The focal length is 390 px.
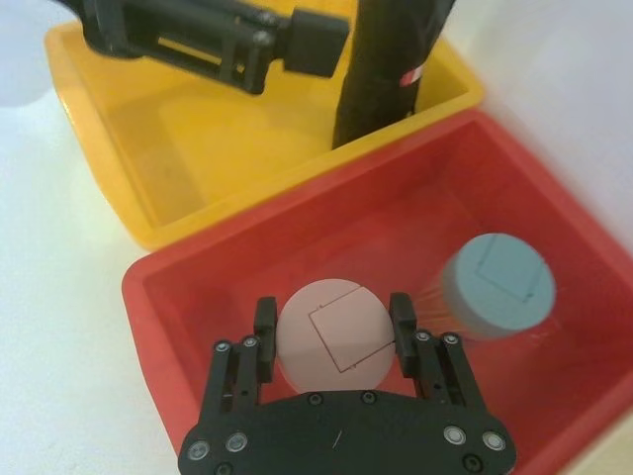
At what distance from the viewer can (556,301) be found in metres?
0.25

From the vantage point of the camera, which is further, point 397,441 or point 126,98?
point 126,98

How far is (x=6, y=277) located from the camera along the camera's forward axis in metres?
0.25

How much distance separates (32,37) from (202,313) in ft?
0.95

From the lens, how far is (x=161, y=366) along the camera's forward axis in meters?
0.17

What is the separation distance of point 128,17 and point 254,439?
0.12 meters

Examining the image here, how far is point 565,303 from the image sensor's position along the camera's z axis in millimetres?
248

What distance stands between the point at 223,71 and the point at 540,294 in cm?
16.9

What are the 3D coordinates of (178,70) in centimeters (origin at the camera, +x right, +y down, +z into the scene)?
(-11.3, -13.4, 31.2)

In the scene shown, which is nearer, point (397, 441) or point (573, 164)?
point (397, 441)

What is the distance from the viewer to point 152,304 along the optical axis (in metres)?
0.18

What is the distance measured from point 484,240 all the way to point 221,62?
0.15 meters

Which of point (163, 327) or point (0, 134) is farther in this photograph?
point (0, 134)

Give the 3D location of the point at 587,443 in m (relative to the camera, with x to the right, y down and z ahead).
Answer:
(0.117, 0.090, 0.167)

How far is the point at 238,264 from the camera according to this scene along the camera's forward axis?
0.23 m

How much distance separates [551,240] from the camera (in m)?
0.24

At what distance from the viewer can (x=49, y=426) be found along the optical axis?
0.22 meters

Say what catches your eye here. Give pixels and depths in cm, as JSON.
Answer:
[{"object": "pink roll", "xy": [331, 337], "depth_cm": 16.5}, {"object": "grey-blue roll", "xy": [497, 282], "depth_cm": 18.5}]
